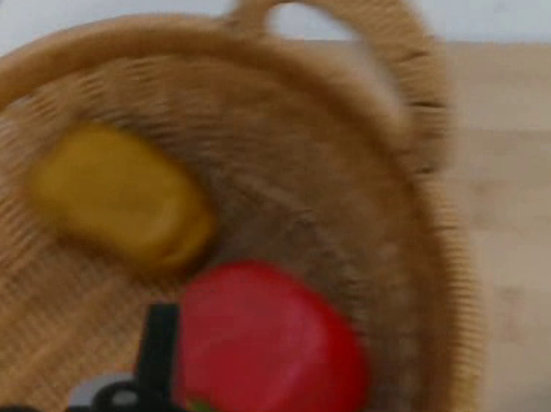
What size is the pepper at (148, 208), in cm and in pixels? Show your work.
Actual span ≈ 8.5 cm
Endpoints: (44, 156), (210, 240)
Span in the image = √((210 - 44)² + (240 - 156)²) = 186 px
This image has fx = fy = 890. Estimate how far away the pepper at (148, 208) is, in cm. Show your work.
Depth = focal length · actual span / span in the image = 890 · 8.5 / 186 = 40.7 cm
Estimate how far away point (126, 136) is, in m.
0.396
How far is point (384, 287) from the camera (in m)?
0.361
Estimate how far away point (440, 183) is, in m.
0.323
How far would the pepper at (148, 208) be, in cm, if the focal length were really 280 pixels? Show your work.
Depth = focal length · actual span / span in the image = 280 · 8.5 / 186 = 12.8 cm
